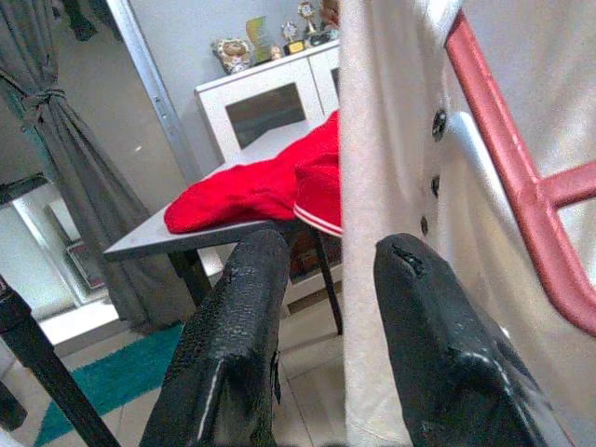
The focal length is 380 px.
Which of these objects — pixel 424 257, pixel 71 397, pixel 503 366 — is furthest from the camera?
pixel 71 397

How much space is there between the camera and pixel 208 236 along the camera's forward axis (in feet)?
1.48

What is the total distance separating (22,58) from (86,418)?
1210 mm

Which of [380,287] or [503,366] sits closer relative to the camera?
[503,366]

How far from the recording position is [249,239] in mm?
87

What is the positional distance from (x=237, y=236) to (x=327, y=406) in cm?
72.7

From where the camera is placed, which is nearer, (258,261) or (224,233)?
(258,261)

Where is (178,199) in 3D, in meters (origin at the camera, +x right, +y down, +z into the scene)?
(-0.170, -0.035, 0.523)

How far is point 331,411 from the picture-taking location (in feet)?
3.17

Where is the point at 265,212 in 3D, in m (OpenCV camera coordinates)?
(-0.038, -0.013, 0.418)

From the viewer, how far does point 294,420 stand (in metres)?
0.98

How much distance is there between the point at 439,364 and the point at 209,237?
41.4 centimetres

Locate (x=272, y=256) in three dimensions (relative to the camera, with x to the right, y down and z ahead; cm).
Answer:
(-0.6, 0.7, 8.3)

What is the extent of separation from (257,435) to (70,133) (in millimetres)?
1446

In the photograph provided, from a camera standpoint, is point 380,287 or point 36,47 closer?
point 380,287

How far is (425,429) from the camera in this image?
6.7cm

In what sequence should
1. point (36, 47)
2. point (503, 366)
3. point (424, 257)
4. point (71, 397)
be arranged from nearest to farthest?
1. point (503, 366)
2. point (424, 257)
3. point (71, 397)
4. point (36, 47)

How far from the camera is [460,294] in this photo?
0.07 meters

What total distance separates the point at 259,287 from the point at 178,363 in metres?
0.02

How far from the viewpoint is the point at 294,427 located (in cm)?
96.2

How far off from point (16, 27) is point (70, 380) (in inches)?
48.13

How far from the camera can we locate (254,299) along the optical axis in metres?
0.07

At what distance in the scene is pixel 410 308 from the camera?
0.234 feet
